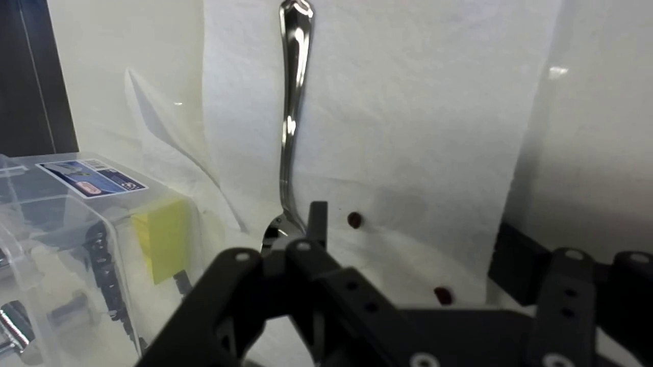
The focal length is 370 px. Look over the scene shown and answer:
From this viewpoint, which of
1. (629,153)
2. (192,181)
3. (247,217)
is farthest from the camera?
(192,181)

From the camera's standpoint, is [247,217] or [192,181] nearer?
[247,217]

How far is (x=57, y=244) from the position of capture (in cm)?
20.1

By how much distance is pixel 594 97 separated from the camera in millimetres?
124

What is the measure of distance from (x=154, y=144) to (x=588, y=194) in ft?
0.84

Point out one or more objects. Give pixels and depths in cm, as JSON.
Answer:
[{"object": "wrinkled thin sheet", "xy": [178, 152], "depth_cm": 26.1}, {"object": "thin white napkin", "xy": [408, 112], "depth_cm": 16.2}, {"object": "metal spoon", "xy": [292, 97], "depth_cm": 19.3}]

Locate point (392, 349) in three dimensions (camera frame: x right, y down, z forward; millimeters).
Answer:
(12, 31, 72)

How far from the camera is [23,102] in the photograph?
89.1cm

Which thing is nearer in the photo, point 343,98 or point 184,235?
point 343,98

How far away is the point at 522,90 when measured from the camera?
0.14 m

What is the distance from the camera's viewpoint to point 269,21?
0.19m

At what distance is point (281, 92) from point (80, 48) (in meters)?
0.22

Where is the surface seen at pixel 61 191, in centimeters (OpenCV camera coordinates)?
(-18.0, 0.4, 25.3)

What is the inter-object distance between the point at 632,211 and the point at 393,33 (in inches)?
4.28

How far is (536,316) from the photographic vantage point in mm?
83

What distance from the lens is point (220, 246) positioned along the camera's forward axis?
278 millimetres

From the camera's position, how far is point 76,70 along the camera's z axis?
0.33 metres
